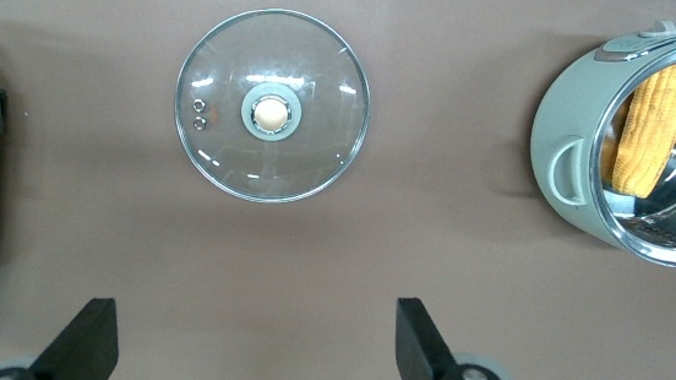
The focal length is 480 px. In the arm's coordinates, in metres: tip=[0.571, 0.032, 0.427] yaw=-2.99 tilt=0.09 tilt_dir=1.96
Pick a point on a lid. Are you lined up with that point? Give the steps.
Lid: pixel (272, 96)
Where the gripper would land: (271, 123)
Gap right in the image ≈ 0.001 m
Gap up in the image ≈ 0.029 m
Image right, in the arm's axes = (cos(yaw), sin(yaw)) = (cos(-2.99), sin(-2.99)) = (-0.989, -0.151)
Image up, in the arm's axes = (-sin(yaw), cos(yaw)) = (0.151, -0.989)
Move = gap right · image right + gap up · image up = 0.001 · (-0.989, -0.151) + 0.029 · (0.151, -0.989) = (0.003, -0.029) m
New position = tip + move = (0.571, 0.032) + (0.003, -0.029) = (0.574, 0.003) m
Length of the move = √(0.003² + (-0.029)²) = 0.029 m
Lined up (within 0.02 m)? 0.029 ≥ 0.02, so no
